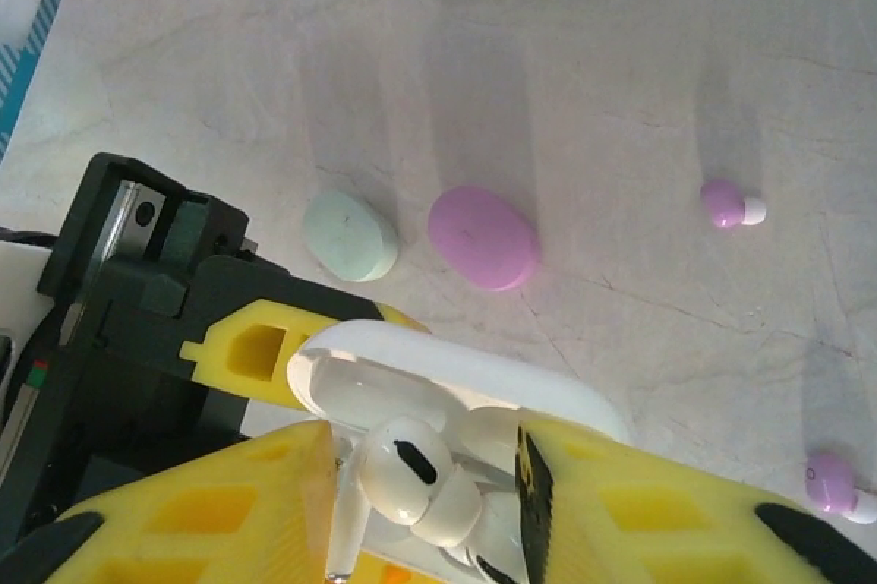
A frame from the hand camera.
Q1. Moving 0.98 in along the pointing direction, do the gripper's fingertips overshoot the open white case at (460, 378)?
Options: No | Yes
A1. Yes

Q2. For moving the white earbud at (409, 470) to the open white case at (460, 378), state the direction in the image: up or down.
Options: down | up
A2. up

